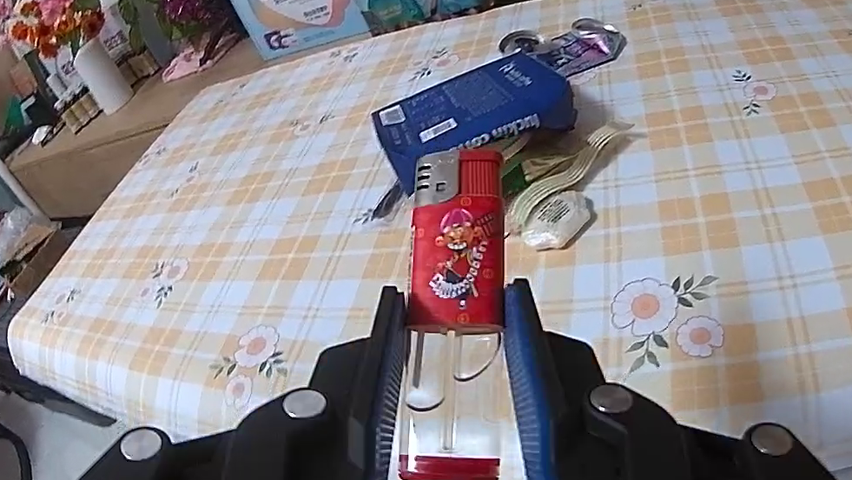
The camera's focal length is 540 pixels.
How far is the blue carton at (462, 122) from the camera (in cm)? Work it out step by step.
Real size ≈ 14.8 cm
Edges: (385, 154), (567, 80)
Size in pixels = sqrt((567 - 385)^2 + (154 - 80)^2) = 196 px
Depth = focal length * real size / size in pixels = 540 * 14.8 / 196 = 40.8 cm
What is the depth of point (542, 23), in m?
0.617
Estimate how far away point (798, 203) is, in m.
0.298
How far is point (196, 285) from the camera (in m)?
0.442
